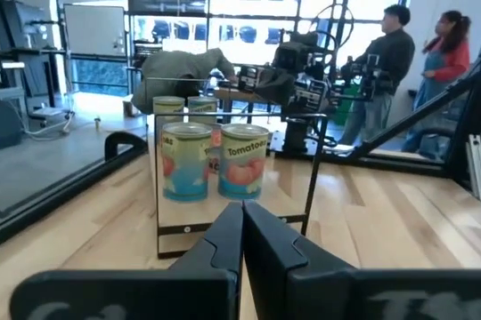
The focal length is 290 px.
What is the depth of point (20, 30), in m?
3.373
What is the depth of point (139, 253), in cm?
36.3
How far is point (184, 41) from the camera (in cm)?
379.0
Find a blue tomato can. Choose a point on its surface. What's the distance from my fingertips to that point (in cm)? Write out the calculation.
Where the fingertips would meet: pixel (240, 213), depth: about 11.0 cm
Blue tomato can: pixel (186, 136), depth: about 37.5 cm
Forward = object depth - fingertip depth = 37.5 - 11.0 = 26.5 cm
Right of the fingertips: about -4.5 cm
Down from the fingertips: about -5.4 cm
Straight-line distance = sqrt(forward^2 + right^2 + down^2) = sqrt(26.5^2 + (-4.5)^2 + (-5.4)^2) = 27.4 cm
